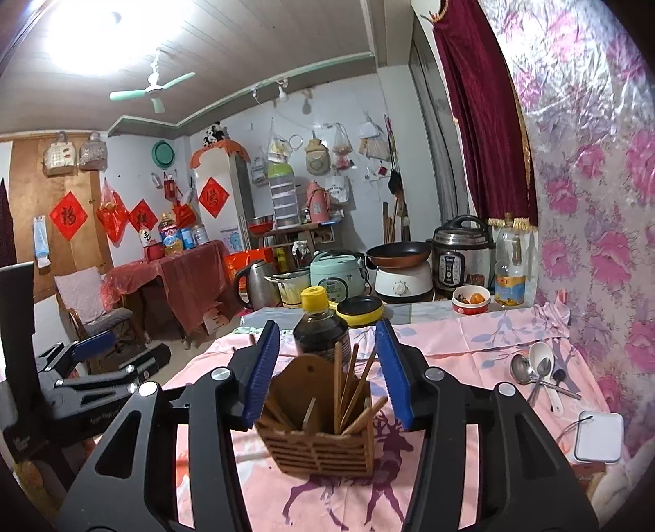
I want the one farther from the camera, the spot at pixel <432, 223> or the spot at pixel <369, 453>.
A. the spot at pixel <432, 223> B. the spot at pixel <369, 453>
A
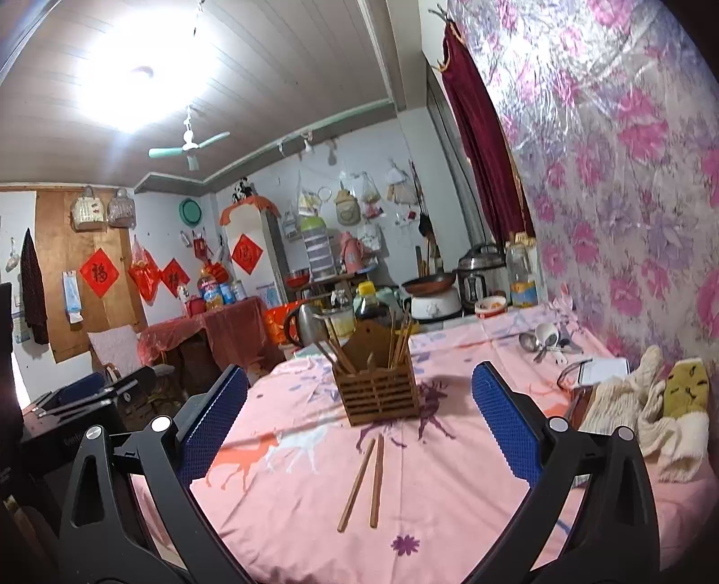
I want the one farther from the camera, the spot at pixel <424, 308> or the spot at pixel <246, 362>.
A. the spot at pixel <246, 362> B. the spot at pixel <424, 308>
A
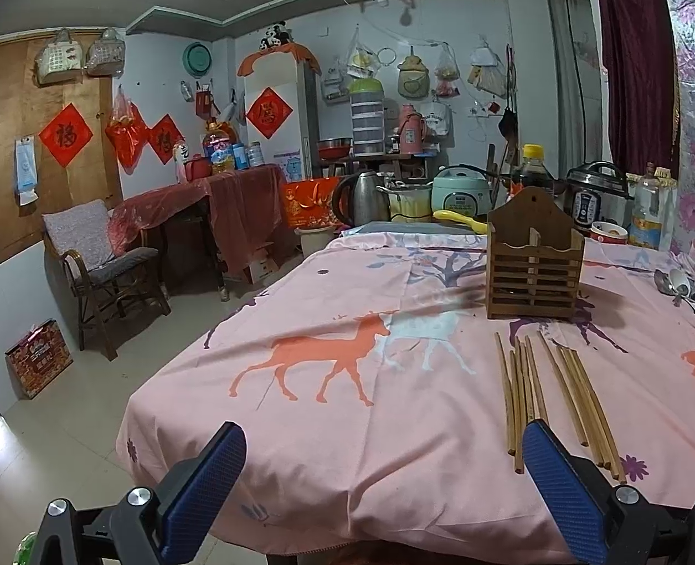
I want the one farther from the camera, the spot at pixel <338, 371> or the spot at pixel <320, 167>.
A. the spot at pixel <338, 371> B. the spot at pixel <320, 167>
B
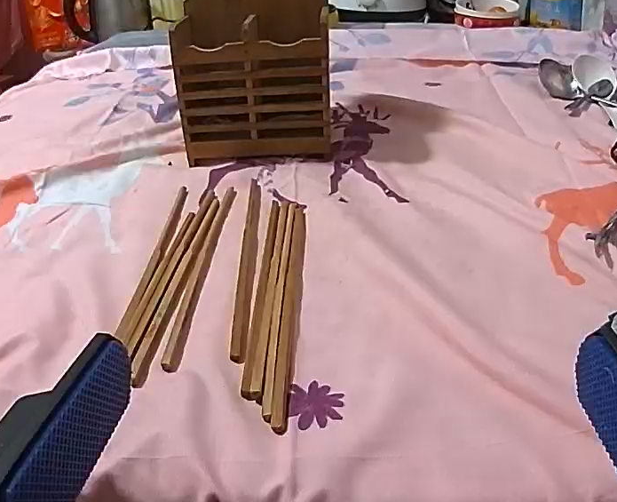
I want the one farther from the camera, the spot at pixel <433, 276> or the spot at pixel <597, 183>.
A. the spot at pixel <597, 183> B. the spot at pixel <433, 276>
A
